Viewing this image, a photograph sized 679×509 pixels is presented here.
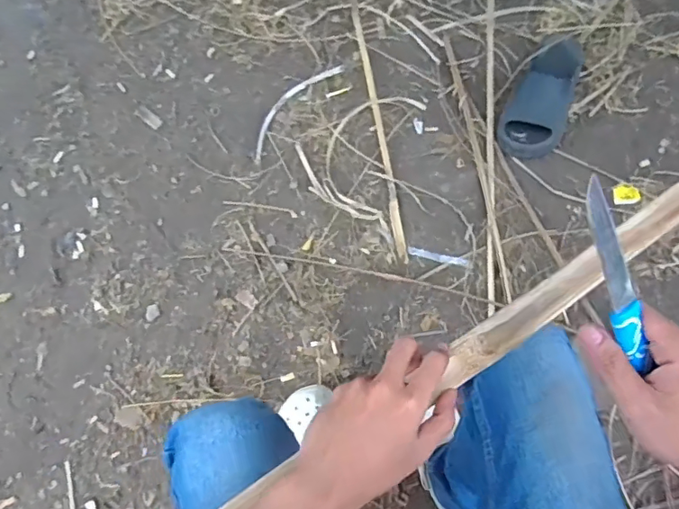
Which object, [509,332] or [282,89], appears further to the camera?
[282,89]

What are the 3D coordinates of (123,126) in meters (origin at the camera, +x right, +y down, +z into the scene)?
(-0.443, -0.261, 1.164)

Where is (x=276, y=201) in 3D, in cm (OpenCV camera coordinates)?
(-12.1, -10.0, 105.5)

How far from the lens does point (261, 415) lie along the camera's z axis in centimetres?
45.4

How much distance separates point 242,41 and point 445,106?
0.476 metres

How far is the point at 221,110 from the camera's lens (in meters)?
1.153

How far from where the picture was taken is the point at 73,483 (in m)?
0.867

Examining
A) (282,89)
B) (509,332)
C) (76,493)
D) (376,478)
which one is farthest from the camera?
(282,89)

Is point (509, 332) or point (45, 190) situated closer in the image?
point (509, 332)

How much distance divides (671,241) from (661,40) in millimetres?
448

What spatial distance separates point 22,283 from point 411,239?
0.740 metres

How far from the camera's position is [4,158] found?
1.152 m

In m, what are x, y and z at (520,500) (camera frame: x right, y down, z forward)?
(0.152, 0.208, 0.397)

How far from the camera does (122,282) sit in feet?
3.325

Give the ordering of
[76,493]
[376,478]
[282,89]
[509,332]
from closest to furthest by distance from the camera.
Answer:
[376,478] → [509,332] → [76,493] → [282,89]

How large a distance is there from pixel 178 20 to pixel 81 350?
2.508 feet

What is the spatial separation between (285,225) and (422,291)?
0.987 feet

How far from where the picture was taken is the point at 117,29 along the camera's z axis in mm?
1272

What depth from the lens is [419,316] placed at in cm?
93.0

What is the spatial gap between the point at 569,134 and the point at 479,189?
21.7cm

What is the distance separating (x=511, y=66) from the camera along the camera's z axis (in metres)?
1.095

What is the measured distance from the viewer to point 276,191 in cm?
106.0

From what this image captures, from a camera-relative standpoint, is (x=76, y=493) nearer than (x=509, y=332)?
No
